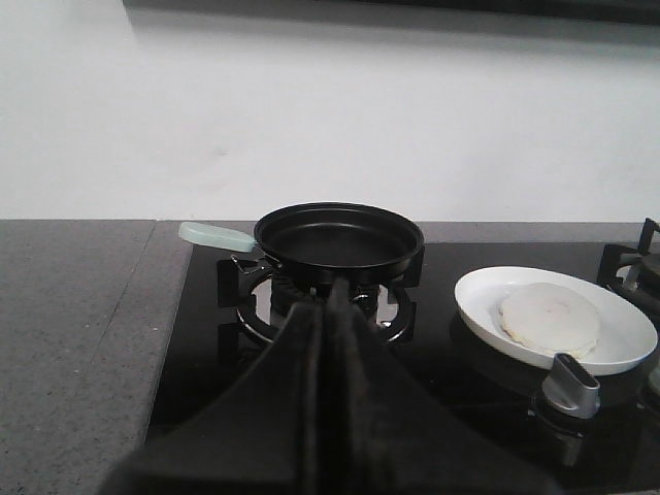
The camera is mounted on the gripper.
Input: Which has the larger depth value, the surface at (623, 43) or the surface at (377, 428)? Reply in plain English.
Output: My answer is the surface at (623, 43).
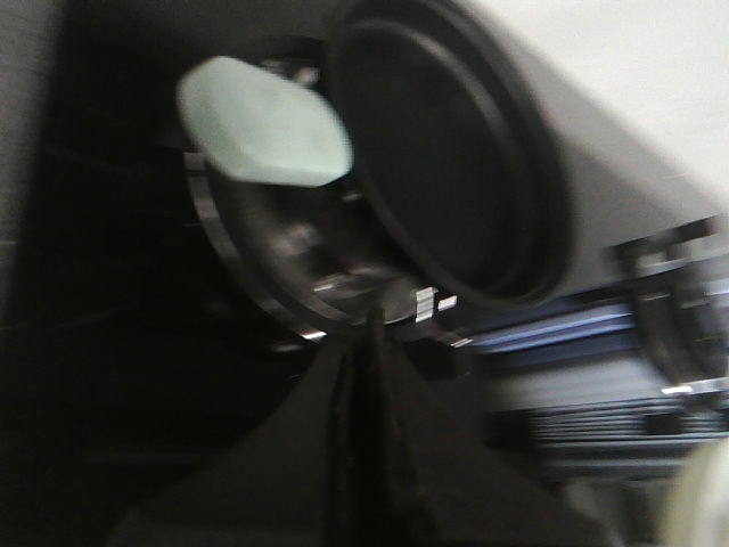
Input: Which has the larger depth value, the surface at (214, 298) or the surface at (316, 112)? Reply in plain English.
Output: My answer is the surface at (214, 298).
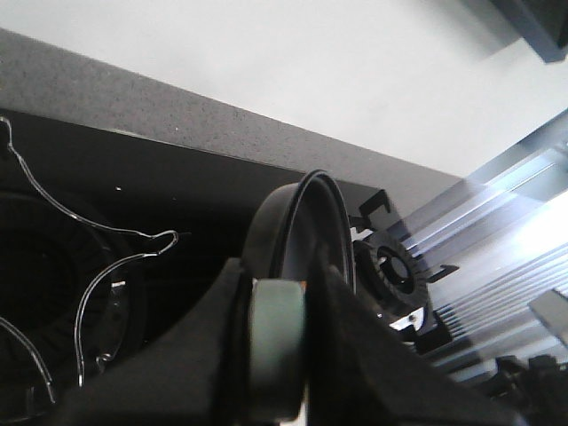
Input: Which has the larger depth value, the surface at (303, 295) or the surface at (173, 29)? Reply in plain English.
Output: My answer is the surface at (173, 29).
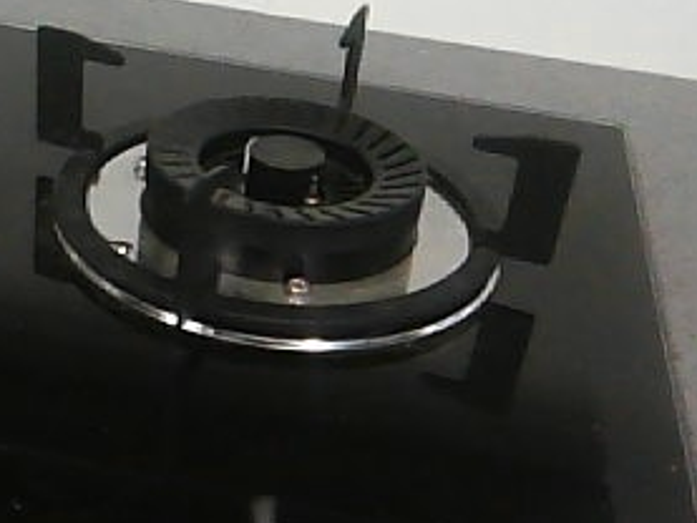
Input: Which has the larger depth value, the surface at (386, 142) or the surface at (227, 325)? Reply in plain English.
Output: My answer is the surface at (386, 142).
